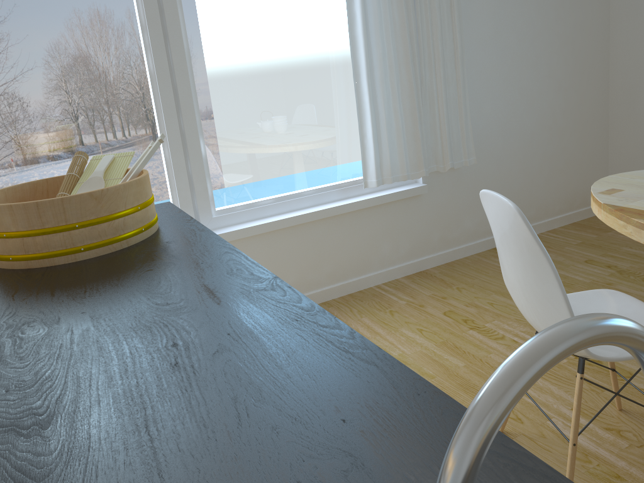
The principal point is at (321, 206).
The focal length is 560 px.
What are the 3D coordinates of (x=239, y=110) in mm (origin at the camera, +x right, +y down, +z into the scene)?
(-422, -494, 2865)

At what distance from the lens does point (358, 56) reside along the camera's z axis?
9.77 feet

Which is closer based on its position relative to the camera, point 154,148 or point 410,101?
point 154,148

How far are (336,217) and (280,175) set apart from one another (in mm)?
394

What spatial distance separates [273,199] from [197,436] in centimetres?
250

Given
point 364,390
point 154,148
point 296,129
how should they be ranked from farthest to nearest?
point 296,129, point 154,148, point 364,390

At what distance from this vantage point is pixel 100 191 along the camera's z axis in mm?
1162

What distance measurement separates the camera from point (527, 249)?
4.71 feet

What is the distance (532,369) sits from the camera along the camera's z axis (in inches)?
8.4

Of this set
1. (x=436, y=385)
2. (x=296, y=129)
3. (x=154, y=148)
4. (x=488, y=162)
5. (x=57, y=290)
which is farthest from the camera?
(x=488, y=162)

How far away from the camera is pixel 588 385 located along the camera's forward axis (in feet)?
6.97

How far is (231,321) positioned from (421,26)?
265 cm

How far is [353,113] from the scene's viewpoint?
317 centimetres

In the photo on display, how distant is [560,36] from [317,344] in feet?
11.9

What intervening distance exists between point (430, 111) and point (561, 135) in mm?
1213

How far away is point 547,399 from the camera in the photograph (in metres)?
2.07

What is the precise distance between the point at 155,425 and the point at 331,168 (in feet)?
8.71

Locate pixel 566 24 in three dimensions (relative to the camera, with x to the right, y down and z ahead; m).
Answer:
(1.63, -1.21, 3.70)

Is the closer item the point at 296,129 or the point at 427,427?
the point at 427,427

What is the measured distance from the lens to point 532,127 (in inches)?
146

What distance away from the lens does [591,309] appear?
1.75 meters

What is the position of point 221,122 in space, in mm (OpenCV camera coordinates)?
(-513, -424, 2831)

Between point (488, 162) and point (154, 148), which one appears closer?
point (154, 148)
